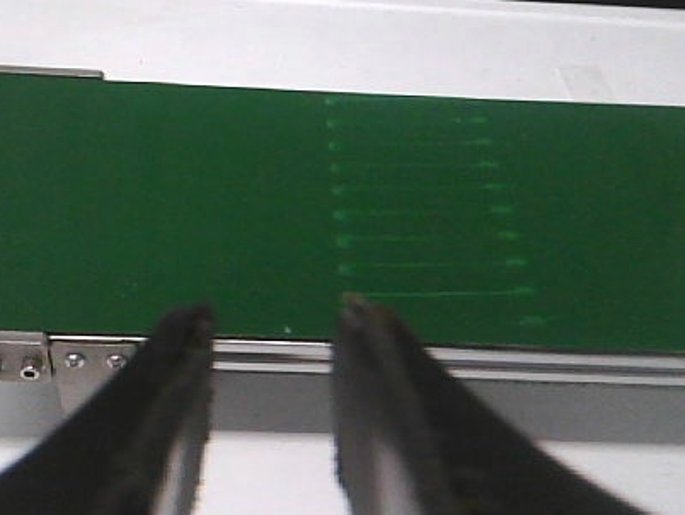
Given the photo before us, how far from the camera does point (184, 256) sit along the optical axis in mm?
344

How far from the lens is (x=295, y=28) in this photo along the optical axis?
1.852ft

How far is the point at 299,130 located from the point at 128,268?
0.113 m

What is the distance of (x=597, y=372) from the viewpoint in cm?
35.0

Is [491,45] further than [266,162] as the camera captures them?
Yes

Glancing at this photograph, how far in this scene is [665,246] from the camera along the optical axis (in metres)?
0.381

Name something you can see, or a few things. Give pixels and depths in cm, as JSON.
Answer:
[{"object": "green belt", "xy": [326, 214], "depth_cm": 36.9}]

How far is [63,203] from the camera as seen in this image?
1.157ft

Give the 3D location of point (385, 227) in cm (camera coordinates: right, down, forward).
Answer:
(1.9, -1.3, 36.8)

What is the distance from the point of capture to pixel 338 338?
12.1cm

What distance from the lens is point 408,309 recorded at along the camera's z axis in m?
0.343

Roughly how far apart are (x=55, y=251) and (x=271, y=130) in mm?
119

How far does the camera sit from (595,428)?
0.402m

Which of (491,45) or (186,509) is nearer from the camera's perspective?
(186,509)

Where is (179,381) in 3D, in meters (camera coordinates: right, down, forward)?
(-0.019, 0.014, 0.096)

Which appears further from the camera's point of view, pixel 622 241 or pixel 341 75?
pixel 341 75

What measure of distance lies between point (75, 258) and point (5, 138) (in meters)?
0.080

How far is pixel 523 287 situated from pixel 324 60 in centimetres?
25.2
